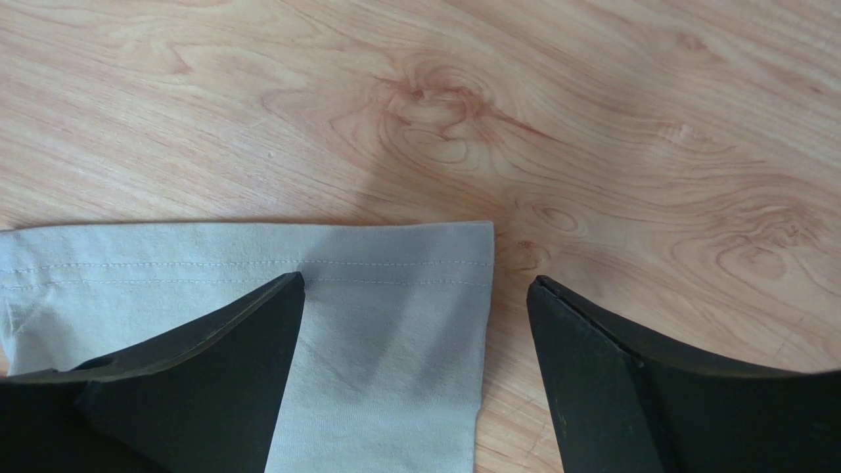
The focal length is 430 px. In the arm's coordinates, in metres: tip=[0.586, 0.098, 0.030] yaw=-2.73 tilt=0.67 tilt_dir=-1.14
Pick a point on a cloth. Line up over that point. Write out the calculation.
Cloth: at (106, 283)
Where the gripper would land: (413, 278)
Offset right in the picture ≈ -0.118 m
Offset up in the picture ≈ -0.002 m
Picture right, in the arm's axes = (cos(yaw), sin(yaw)) = (cos(-2.73), sin(-2.73)) = (-0.916, -0.400)
Picture up, in the arm's axes = (-sin(yaw), cos(yaw)) = (0.400, -0.916)
Move = offset right × picture right + offset up × picture up = -0.118 × (-0.916, -0.400) + (-0.002) × (0.400, -0.916) = (0.107, 0.049) m
New position = tip + move = (0.586, 0.098) + (0.107, 0.049) = (0.693, 0.147) m
Length of the move = √(0.107² + 0.049²) = 0.118 m
Lined up to begin with (within 0.02 m)? 0.118 ≥ 0.02, so no
